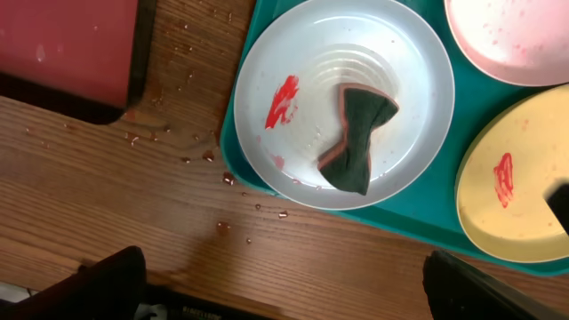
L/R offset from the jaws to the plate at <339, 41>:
right 5 centimeters
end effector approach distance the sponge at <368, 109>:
16 centimeters
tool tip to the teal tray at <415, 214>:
25 centimeters
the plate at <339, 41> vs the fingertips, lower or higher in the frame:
higher
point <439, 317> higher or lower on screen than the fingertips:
lower
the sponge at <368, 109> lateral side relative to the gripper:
right
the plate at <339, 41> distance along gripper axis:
19 centimeters
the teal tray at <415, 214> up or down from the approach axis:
down
